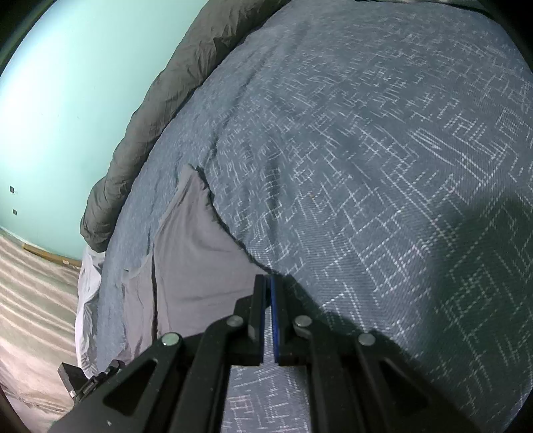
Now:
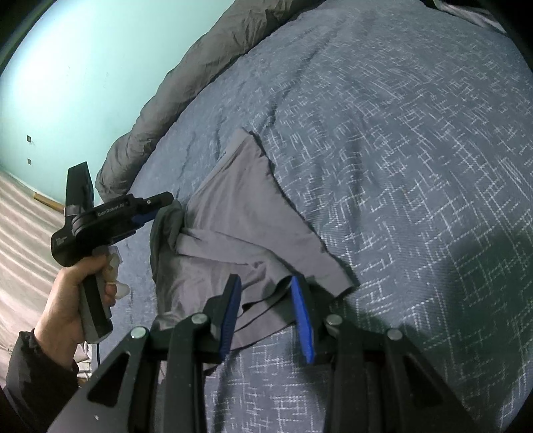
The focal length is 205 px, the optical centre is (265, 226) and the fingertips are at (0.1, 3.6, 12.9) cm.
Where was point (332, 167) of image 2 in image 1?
[256, 187]
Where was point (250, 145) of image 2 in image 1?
[195, 180]
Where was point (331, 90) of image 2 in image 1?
[259, 113]
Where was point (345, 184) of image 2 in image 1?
[263, 201]
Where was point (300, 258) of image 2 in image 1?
[235, 275]
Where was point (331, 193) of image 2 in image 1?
[254, 211]
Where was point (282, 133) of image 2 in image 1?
[221, 163]
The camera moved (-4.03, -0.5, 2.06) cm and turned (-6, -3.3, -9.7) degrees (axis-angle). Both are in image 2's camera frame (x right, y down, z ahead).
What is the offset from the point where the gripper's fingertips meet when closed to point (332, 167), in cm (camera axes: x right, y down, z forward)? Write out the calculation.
Match in image 1: (256, 187)
Lens distortion: too large to triangulate
Depth ≈ 13.5 cm
Right of the camera ≈ 4.8 cm
Down from the camera ≈ -4.2 cm
Offset = (right, down, depth) - fingertips = (4.8, -4.2, 13.5) - (0.1, 3.6, 12.9) = (4.7, -7.8, 0.6) cm
Between the fingers? no
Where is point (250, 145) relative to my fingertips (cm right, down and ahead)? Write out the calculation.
Match in image 1: (195, 180)
Lens distortion: too large to triangulate
Depth ≈ 21.5 cm
Right of the camera ≈ -1.6 cm
Down from the camera ≈ -8.9 cm
Offset = (right, down, depth) - fingertips = (-1.6, -8.9, 21.5) - (0.1, 3.6, 12.9) = (-1.7, -12.5, 8.6) cm
Between the fingers? no
